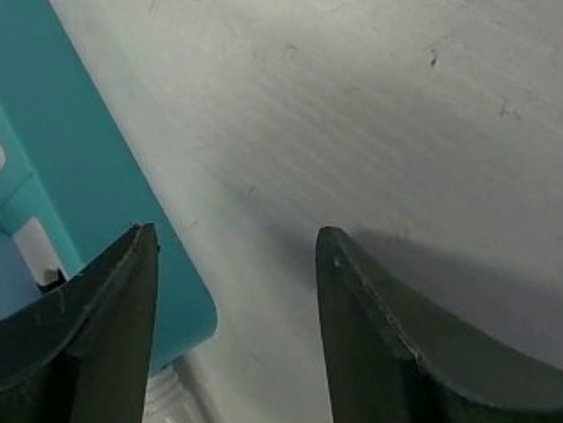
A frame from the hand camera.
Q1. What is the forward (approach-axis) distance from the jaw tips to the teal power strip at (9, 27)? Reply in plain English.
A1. The fingertips would draw level with the teal power strip at (9, 27) after a forward move of 6.2cm.

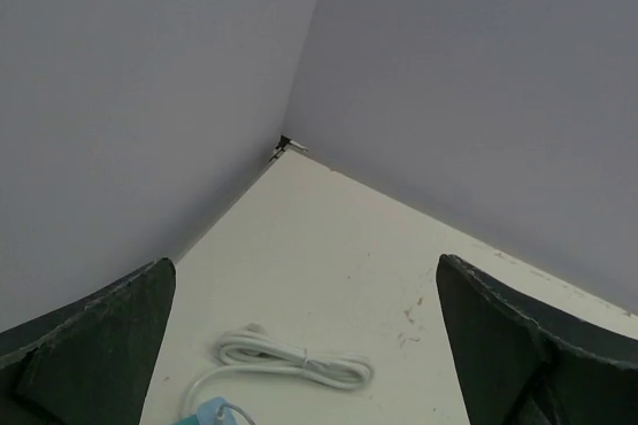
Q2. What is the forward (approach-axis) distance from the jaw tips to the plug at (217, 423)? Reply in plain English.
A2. The fingertips would draw level with the plug at (217, 423) after a forward move of 2.1cm.

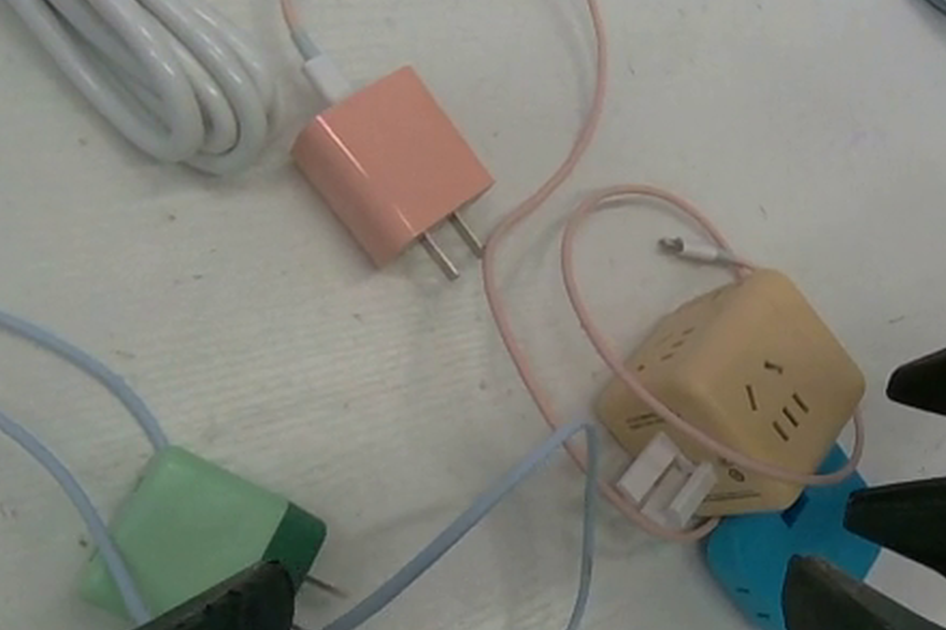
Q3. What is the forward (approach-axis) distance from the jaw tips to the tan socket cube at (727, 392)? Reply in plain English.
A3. The fingertips would draw level with the tan socket cube at (727, 392) after a forward move of 9.0cm.

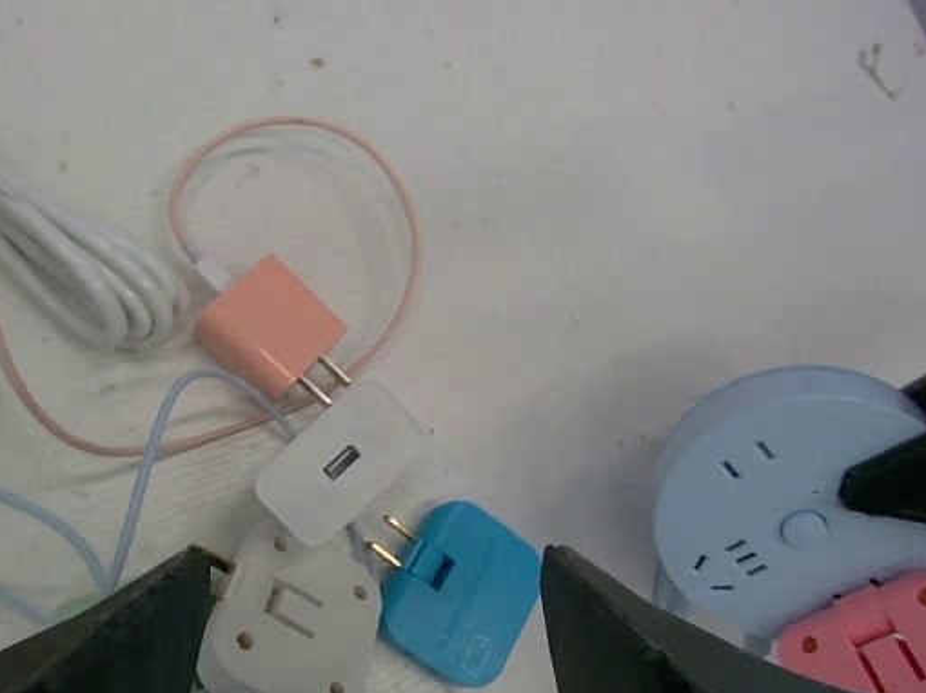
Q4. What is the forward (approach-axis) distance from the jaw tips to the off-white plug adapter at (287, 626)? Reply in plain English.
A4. The fingertips would draw level with the off-white plug adapter at (287, 626) after a forward move of 2.9cm.

